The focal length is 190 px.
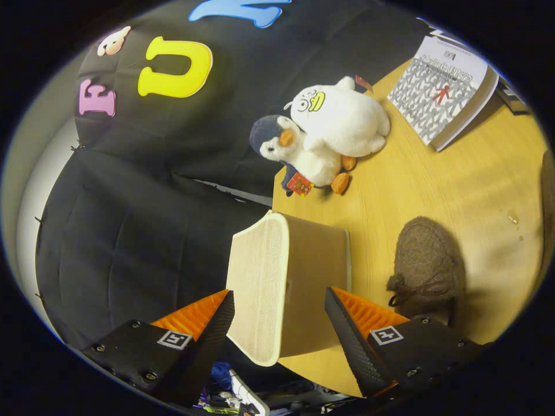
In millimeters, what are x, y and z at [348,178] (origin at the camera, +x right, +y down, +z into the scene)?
(149, -72, 381)

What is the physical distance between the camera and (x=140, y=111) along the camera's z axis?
0.558m

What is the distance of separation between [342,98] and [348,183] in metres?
0.204

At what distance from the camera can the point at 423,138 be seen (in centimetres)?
19.8

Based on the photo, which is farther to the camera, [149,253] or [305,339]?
[149,253]

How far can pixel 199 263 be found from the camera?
0.865 meters

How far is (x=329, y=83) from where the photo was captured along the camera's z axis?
1.481 ft

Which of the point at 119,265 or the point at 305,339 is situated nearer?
the point at 305,339

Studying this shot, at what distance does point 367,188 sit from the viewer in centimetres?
33.9

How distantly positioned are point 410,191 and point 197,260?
3.054 ft

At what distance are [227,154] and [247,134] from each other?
15.9cm

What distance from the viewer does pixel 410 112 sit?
8.70 inches

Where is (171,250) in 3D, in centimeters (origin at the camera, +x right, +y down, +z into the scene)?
(-52.7, 23.9, 82.7)

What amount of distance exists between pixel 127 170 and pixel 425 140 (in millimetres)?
1247

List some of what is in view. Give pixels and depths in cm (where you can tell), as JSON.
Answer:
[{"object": "open booklet", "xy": [439, 91]}, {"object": "white duck", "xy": [343, 117], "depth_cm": 27.6}, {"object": "storage box", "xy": [285, 283]}, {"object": "wooden table", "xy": [460, 190]}, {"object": "brown woolly shoe", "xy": [428, 268]}, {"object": "blue-and-white penguin", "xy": [297, 152], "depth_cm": 35.7}]

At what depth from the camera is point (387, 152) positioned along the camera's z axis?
305 millimetres

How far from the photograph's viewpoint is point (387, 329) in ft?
0.208
